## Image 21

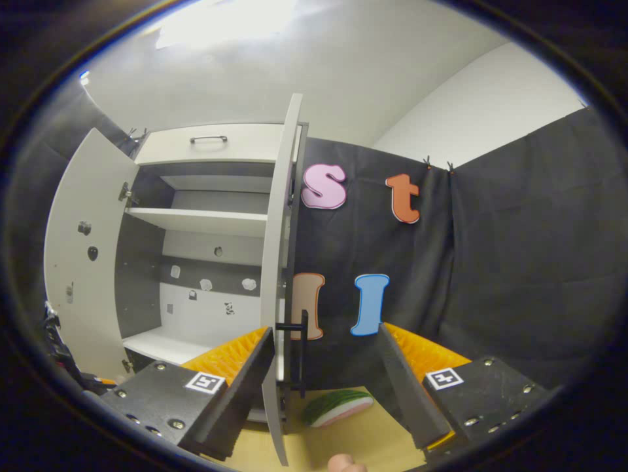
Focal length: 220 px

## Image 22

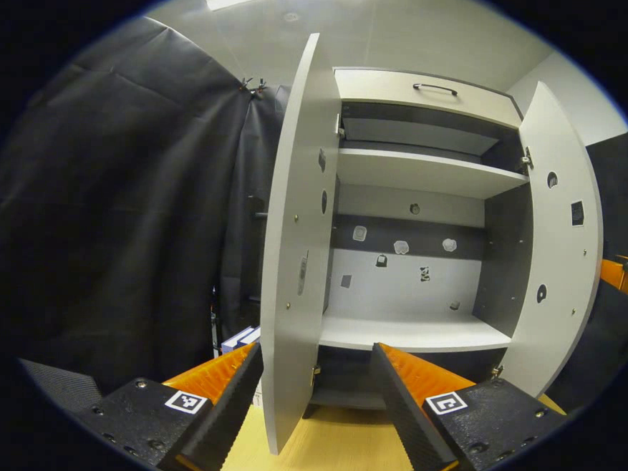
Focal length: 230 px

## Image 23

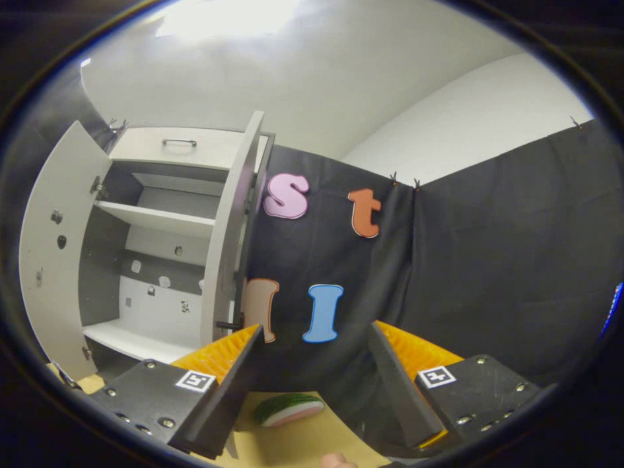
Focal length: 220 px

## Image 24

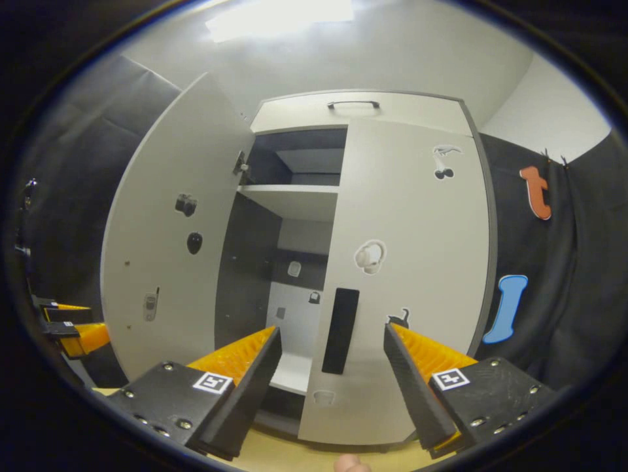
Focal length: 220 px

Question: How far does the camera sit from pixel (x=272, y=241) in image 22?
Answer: 0.183m

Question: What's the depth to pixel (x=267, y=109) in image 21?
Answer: 1.527m

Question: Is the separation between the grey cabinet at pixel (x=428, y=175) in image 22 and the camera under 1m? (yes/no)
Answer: Yes

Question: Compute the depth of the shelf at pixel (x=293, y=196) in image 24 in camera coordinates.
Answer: 0.430m

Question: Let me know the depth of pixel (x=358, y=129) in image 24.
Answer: 0.344m

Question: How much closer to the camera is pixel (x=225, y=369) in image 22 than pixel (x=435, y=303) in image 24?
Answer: 0.150m

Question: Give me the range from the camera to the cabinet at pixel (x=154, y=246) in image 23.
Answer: 0.653m

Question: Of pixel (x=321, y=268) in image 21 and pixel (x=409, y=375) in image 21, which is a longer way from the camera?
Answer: Pixel (x=321, y=268) in image 21

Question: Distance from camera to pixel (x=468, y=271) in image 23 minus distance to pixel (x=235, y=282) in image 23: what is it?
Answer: 0.181m

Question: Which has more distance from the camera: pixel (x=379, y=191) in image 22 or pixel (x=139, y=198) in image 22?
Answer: Pixel (x=379, y=191) in image 22

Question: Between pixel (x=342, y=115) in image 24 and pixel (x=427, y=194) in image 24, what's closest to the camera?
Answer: Pixel (x=427, y=194) in image 24

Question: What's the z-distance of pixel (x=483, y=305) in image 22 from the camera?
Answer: 0.507m

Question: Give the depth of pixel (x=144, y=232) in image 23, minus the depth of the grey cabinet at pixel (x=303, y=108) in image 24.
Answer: 0.234m

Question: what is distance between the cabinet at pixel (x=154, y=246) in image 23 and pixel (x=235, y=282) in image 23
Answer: 0.478m

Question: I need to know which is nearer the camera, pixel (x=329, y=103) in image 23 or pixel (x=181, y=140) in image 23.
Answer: Pixel (x=181, y=140) in image 23

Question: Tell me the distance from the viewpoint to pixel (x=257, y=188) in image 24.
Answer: 0.414m

